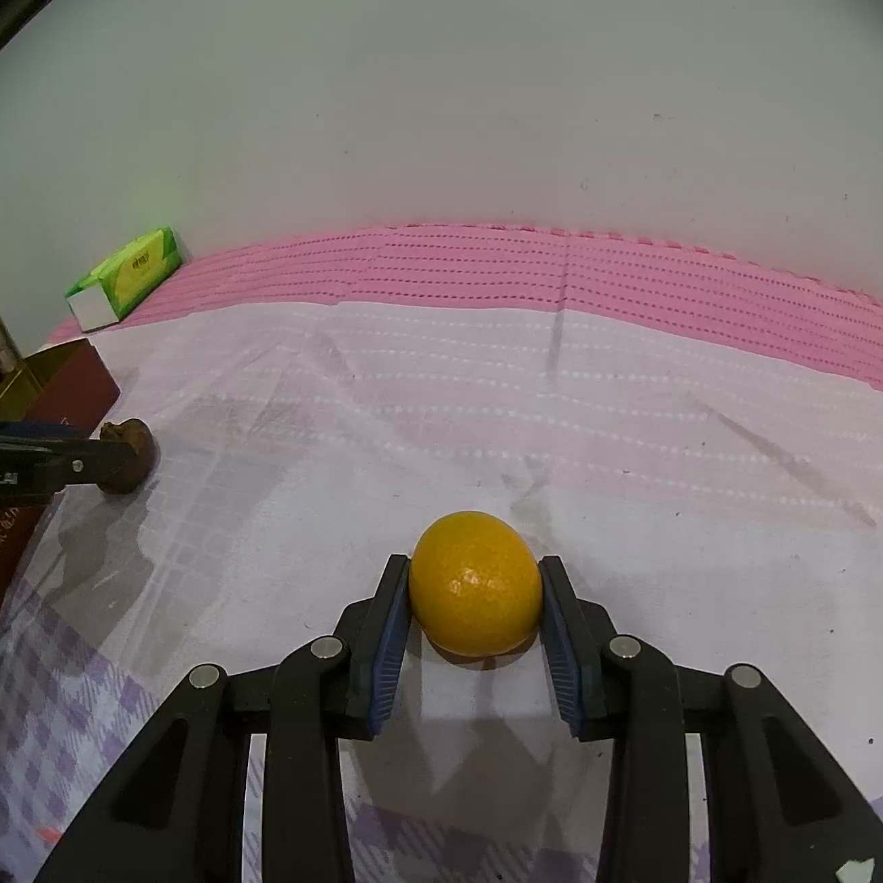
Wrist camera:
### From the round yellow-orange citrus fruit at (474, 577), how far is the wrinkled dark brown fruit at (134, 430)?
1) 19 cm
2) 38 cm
1

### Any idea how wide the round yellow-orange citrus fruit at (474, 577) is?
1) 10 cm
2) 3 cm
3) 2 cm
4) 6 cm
2

